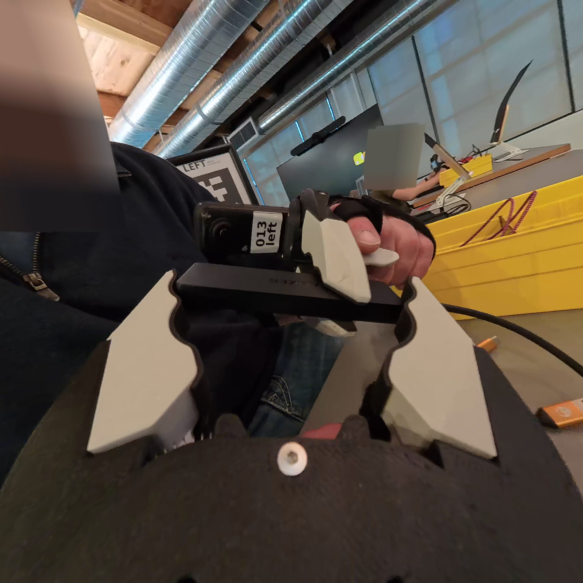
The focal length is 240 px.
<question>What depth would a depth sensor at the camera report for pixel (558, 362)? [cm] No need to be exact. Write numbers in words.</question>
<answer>twenty-two centimetres</answer>
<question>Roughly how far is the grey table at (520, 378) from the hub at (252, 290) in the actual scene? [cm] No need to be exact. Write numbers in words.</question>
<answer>twenty-six centimetres</answer>
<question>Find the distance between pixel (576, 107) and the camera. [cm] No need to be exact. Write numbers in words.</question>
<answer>three hundred thirty centimetres</answer>
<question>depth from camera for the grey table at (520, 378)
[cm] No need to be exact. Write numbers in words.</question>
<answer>twenty-two centimetres</answer>
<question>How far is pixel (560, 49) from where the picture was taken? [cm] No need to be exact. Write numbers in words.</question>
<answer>three hundred nineteen centimetres</answer>
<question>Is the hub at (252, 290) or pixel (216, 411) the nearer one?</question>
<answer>the hub at (252, 290)</answer>
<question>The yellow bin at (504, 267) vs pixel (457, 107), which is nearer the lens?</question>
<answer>the yellow bin at (504, 267)</answer>
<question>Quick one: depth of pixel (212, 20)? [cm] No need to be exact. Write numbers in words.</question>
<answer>two hundred twenty-five centimetres</answer>
